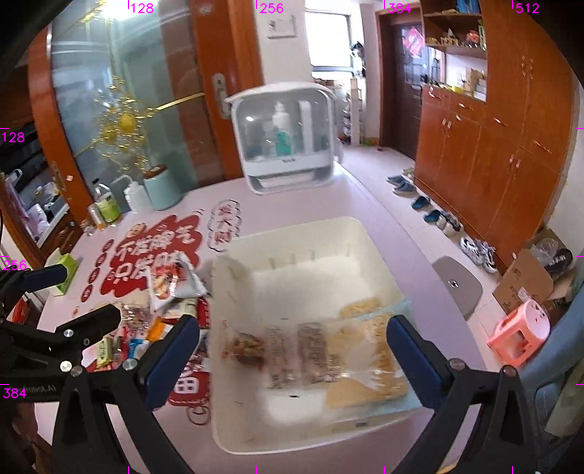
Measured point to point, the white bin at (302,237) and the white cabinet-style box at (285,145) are 0.301 metres apart.
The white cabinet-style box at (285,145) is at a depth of 0.531 metres.
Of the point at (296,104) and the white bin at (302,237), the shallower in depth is the white bin at (302,237).
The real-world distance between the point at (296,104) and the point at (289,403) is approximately 0.601 metres.
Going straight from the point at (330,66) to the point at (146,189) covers 3.050 metres.
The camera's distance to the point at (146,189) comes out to 0.582 metres.
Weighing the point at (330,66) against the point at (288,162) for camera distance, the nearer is the point at (288,162).
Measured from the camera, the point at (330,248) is 0.392 metres away.
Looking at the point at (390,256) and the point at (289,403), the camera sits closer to the point at (289,403).
